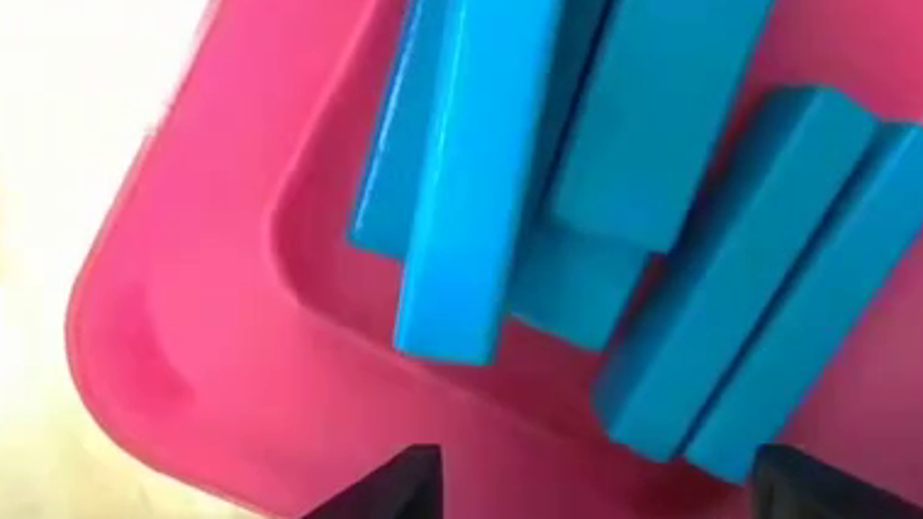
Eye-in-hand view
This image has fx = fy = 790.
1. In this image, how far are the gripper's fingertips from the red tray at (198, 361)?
6.3 cm
